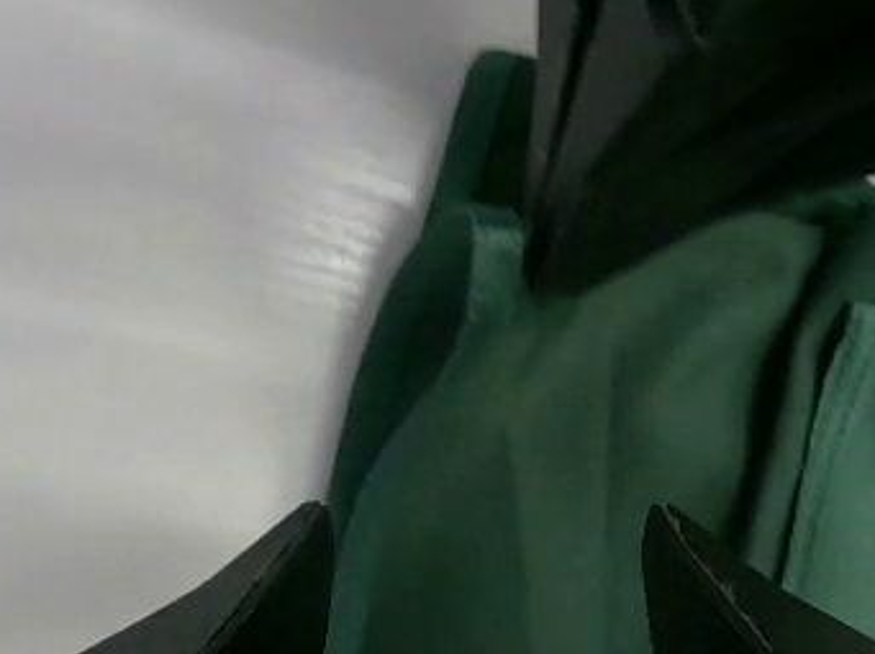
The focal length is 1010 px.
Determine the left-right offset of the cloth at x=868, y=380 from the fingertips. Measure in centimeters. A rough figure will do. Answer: Probably 8 centimeters right.
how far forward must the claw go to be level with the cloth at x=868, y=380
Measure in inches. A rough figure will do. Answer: Around 2 inches to go.
